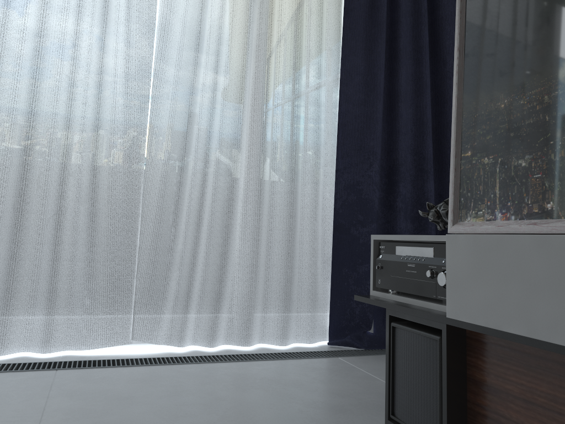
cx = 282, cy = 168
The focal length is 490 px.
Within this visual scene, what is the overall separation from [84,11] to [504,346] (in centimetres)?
196

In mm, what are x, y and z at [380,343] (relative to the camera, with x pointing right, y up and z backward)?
(462, -827, -2301)

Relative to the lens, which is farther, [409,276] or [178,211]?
[178,211]

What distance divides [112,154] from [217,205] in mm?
496

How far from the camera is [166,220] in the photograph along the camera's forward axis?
207cm

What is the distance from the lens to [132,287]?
1996mm

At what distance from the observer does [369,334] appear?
7.68 feet

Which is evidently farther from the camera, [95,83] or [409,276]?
[95,83]

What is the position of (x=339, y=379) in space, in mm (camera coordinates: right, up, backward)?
(201, -741, -1712)

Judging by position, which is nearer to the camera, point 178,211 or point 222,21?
point 178,211

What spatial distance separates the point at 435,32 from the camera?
8.87 feet

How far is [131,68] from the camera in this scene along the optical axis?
82.6 inches

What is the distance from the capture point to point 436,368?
113cm

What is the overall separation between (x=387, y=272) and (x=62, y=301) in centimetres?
128

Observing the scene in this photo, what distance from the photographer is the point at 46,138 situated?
1975 millimetres

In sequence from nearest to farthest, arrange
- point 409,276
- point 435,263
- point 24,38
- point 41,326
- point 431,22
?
point 435,263 → point 409,276 → point 41,326 → point 24,38 → point 431,22

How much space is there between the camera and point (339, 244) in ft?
7.69

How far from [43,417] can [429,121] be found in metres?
2.09

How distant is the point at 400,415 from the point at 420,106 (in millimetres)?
1684

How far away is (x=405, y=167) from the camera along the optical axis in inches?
98.5

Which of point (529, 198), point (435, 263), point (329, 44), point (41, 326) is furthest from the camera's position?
point (329, 44)

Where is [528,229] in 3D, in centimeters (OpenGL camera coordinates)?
(46, -11, -92)

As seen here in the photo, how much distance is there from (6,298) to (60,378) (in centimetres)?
43
